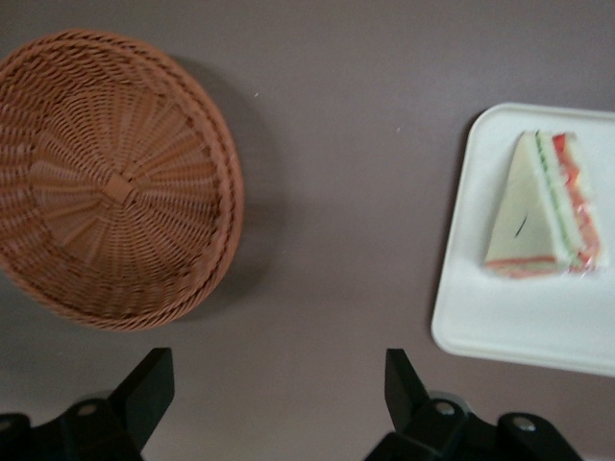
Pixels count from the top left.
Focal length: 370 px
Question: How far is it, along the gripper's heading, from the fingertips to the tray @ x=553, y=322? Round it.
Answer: 23 cm

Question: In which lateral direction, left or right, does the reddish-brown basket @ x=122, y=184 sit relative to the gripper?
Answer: Left

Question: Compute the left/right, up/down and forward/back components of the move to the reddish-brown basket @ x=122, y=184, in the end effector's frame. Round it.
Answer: Left by 19 cm; up by 7 cm; forward by 25 cm

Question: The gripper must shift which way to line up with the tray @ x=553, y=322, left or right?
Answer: Right

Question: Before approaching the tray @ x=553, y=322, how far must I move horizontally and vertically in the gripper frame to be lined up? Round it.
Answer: Right by 28 cm; down by 8 cm

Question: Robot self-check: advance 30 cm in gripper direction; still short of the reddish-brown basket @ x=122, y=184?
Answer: Nope

